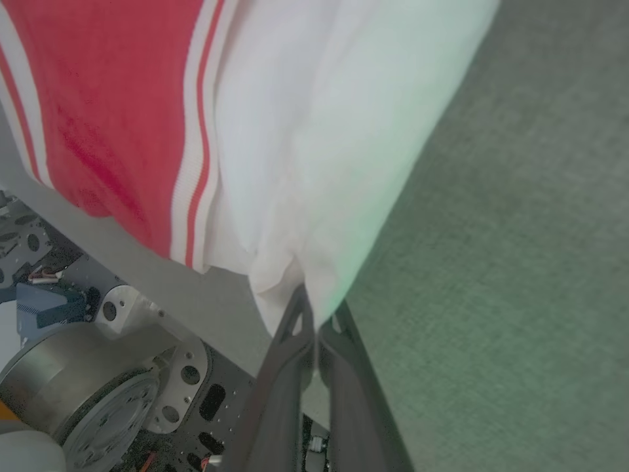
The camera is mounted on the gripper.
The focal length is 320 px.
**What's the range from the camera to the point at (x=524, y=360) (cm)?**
10.0 centimetres

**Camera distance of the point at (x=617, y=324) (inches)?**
3.5 inches

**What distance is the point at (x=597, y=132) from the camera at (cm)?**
8.1 centimetres

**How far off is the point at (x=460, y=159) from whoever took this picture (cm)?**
9.1 centimetres

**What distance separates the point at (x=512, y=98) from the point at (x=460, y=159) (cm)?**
2.0 centimetres

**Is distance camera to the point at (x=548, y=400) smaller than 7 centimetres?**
No

